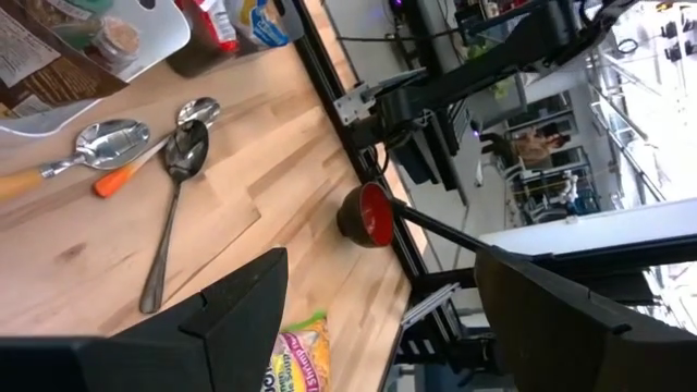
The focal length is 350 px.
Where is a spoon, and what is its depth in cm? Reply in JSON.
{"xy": [187, 143], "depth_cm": 37.4}
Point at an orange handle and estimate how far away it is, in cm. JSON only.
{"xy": [112, 181], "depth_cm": 31.7}
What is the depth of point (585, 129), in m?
3.95
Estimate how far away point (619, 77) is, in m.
3.89
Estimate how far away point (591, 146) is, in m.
3.96
